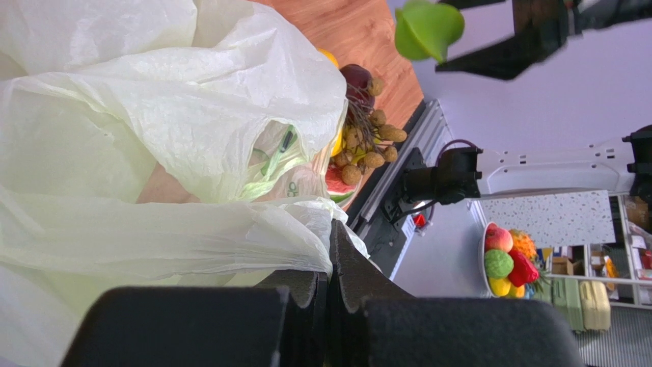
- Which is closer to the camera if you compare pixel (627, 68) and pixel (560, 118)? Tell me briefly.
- From the camera's viewpoint, the closer of pixel (627, 68) and pixel (560, 118) is pixel (627, 68).
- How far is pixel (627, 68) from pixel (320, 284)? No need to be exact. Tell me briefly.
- The straight-line distance between pixel (627, 68) and pixel (320, 284) is 85 centimetres.
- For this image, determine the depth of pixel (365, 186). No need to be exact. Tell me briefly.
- From the lens, pixel (365, 186) is about 58 centimetres away.
